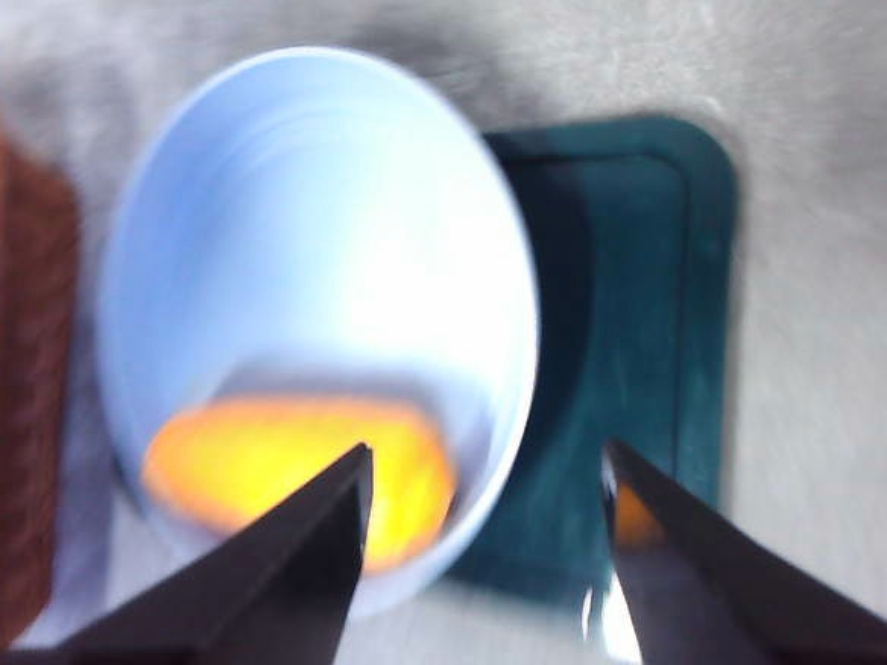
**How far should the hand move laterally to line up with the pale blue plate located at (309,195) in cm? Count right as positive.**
-7.1

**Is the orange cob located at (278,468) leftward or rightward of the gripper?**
left

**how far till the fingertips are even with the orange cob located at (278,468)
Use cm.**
8.5

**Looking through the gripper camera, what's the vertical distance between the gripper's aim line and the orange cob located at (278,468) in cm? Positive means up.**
-6.1

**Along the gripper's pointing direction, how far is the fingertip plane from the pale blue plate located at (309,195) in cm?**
16.6

